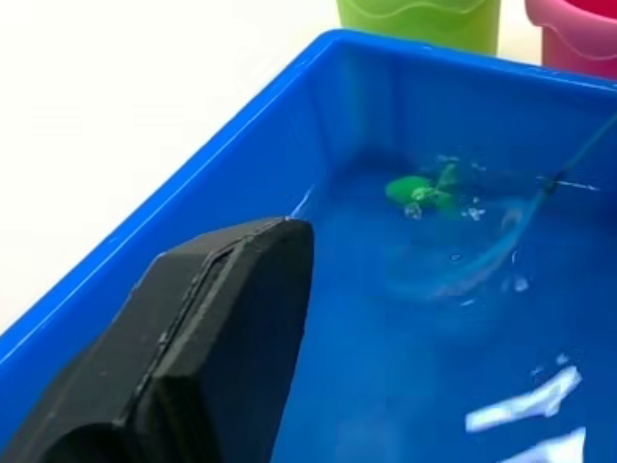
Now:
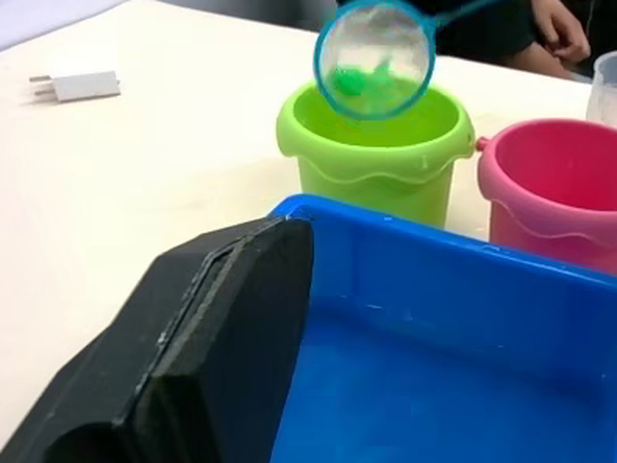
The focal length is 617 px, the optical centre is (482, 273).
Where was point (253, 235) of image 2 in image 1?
on the gripper
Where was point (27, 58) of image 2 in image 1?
out of view
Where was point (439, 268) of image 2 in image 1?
[484, 98]
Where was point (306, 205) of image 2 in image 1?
[341, 40]
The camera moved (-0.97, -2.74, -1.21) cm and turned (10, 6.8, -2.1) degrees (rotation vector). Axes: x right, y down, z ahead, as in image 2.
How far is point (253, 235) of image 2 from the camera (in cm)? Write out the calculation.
In image 1: it moves with the camera, so can't triangulate
Depth by eye ≈ 7.8 cm
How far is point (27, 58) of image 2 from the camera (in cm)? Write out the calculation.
In image 1: out of view, so can't triangulate
Depth by eye ≈ 57.5 cm
